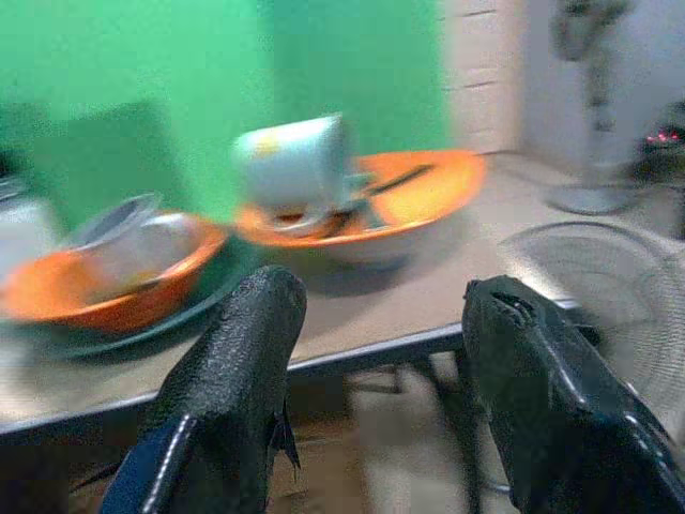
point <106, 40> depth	49 centimeters
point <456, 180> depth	39 centimeters
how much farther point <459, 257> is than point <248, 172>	5 centimeters
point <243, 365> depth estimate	6 centimeters
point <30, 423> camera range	30 centimeters
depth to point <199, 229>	37 centimeters
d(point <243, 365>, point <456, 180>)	35 centimeters
